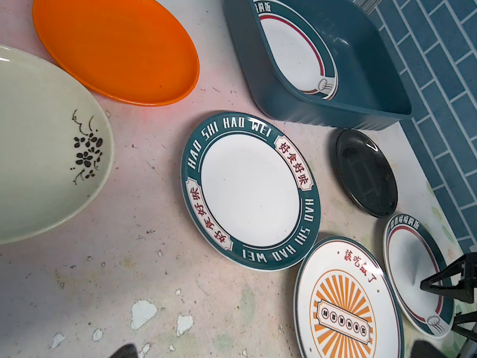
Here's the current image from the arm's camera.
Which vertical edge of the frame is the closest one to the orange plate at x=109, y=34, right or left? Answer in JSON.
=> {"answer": "left"}
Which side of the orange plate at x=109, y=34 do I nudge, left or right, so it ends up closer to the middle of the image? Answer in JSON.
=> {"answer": "left"}
